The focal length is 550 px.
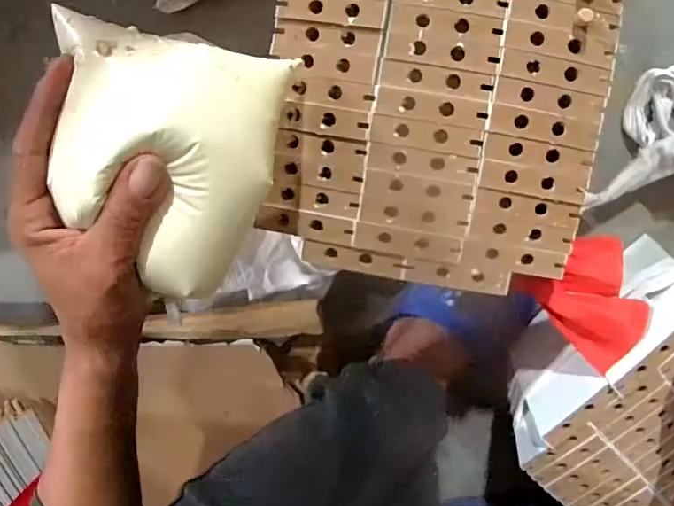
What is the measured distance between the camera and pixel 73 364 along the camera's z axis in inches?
10.05

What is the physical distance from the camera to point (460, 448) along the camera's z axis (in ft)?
1.867

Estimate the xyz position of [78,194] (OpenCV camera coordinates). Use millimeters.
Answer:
(-107, -23, 206)

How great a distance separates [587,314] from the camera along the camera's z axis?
329 mm

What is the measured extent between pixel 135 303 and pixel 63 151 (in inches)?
3.18

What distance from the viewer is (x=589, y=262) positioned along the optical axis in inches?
13.25

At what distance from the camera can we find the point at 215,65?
0.214m

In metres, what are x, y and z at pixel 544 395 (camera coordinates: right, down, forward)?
(0.153, 0.109, 0.378)

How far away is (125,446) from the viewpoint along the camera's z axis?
0.280 m

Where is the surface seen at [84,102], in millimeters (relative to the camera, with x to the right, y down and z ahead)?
(-104, -58, 197)

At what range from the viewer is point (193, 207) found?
0.225 meters

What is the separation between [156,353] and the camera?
1.537ft

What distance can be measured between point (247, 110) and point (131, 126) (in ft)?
0.166

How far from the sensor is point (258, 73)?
0.759 feet
